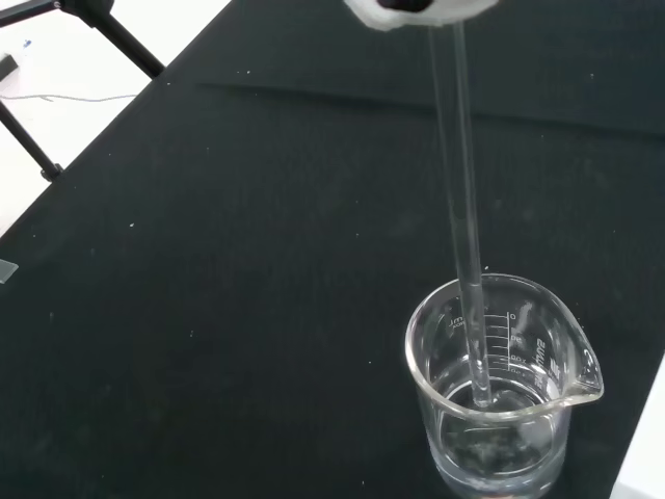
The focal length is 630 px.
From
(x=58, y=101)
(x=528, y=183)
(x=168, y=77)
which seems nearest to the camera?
(x=528, y=183)

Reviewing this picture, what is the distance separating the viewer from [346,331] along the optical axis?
388 millimetres

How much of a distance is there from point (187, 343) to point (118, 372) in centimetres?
4.5

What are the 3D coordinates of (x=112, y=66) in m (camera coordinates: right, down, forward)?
(-0.713, -0.591, 2.049)

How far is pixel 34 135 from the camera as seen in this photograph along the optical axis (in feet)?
6.156

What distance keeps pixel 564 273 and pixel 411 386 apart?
0.118 metres

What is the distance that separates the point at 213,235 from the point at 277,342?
0.371 feet

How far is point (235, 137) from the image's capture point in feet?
1.761

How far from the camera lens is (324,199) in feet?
1.533

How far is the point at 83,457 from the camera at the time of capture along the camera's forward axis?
0.367 m

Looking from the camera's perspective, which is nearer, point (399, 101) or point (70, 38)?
point (399, 101)

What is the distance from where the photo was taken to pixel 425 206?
443 mm

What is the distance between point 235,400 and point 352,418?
0.071 m

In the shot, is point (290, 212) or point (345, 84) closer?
point (290, 212)

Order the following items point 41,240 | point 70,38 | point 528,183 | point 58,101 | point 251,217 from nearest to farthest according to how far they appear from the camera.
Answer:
point 528,183
point 251,217
point 41,240
point 58,101
point 70,38

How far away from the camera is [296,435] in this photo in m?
0.350

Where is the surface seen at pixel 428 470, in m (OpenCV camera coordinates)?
(0.047, 0.112, 0.323)

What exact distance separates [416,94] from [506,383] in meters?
0.287

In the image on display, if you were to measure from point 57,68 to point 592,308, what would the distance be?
2.149 m

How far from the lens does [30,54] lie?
2231mm

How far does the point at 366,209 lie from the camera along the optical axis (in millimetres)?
452

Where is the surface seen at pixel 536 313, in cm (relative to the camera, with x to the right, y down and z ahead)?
(8.5, 2.7, 27.0)

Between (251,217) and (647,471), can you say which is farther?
(251,217)
